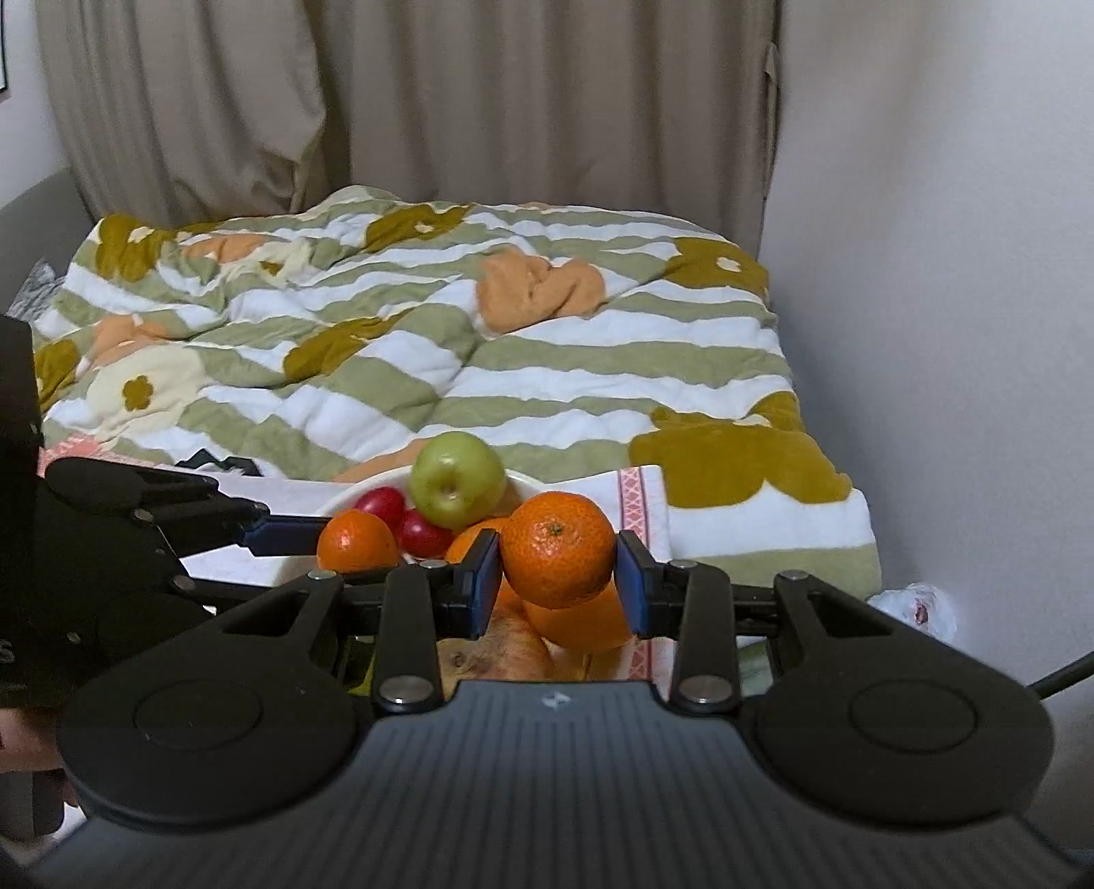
Against the orange at (556, 538), is the green apple farther from or nearer to the camera? Reply farther or closer.

farther

Can you confirm whether the green apple is wider than 0.09 m? Answer yes or no.

No

